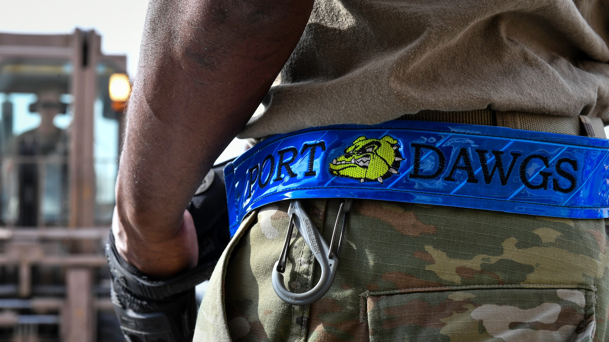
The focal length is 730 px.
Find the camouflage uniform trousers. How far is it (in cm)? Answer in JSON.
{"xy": [416, 278], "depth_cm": 44.3}
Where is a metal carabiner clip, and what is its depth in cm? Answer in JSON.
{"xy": [316, 250], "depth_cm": 45.2}
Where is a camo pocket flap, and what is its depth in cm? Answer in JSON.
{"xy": [483, 315], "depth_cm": 43.4}
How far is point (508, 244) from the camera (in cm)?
44.2
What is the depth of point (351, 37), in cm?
47.7
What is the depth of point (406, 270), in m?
0.44
